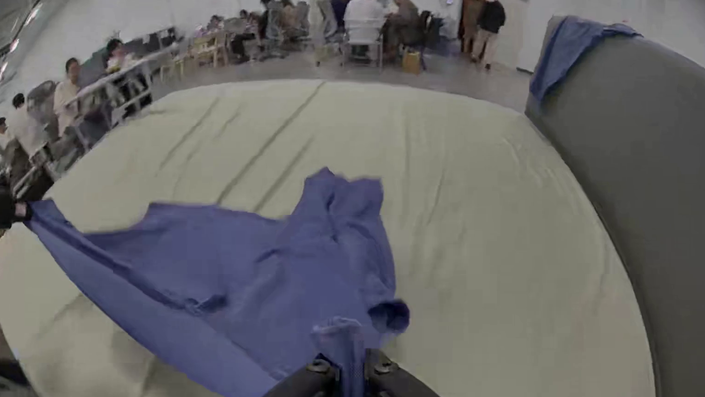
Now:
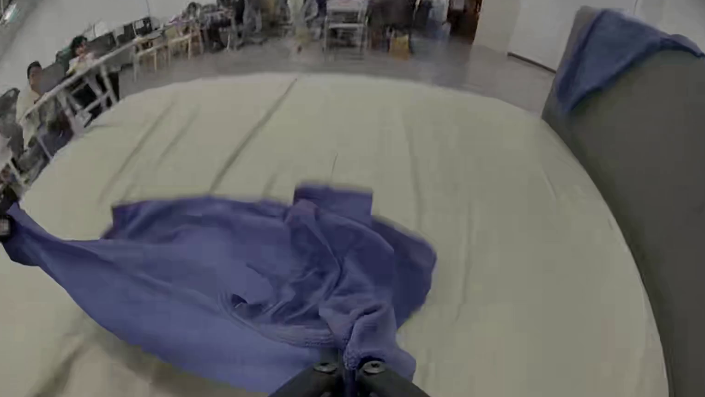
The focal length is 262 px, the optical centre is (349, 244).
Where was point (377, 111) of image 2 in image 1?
[385, 106]
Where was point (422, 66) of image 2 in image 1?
[433, 80]
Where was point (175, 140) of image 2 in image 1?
[233, 120]
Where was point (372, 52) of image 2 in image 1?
[387, 67]
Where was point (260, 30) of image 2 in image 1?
[281, 44]
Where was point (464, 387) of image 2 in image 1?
[436, 245]
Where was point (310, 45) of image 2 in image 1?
[329, 59]
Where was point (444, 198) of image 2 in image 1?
[427, 154]
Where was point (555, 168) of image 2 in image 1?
[524, 145]
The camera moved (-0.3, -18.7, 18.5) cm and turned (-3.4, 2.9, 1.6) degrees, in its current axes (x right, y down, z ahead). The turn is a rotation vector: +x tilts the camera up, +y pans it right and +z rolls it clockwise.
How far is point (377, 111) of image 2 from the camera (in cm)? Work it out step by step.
Same point in image 1: (385, 106)
Lens distortion: too large to triangulate
Depth by eye ~ 62.2 cm
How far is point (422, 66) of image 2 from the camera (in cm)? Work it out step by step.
Same point in image 1: (433, 80)
Lens distortion: too large to triangulate
Depth by eye ~ 267.7 cm
